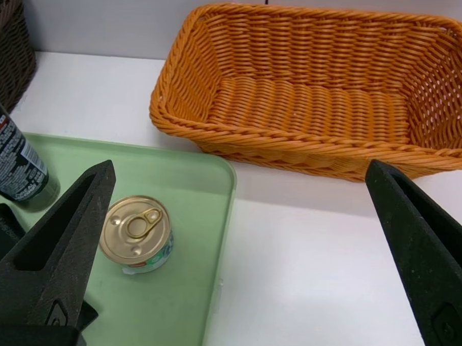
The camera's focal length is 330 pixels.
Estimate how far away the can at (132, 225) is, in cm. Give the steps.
Physical size ≈ 7.0 cm
Endpoints: (127, 197), (142, 273)
Apparent size = √((142 - 127)² + (273 - 197)²) = 77 px
Distance = focal length · physical size / apparent size = 330 · 7.0 / 77 = 30.0 cm
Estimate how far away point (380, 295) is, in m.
0.28
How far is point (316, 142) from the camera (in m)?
0.26
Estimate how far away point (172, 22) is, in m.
0.42
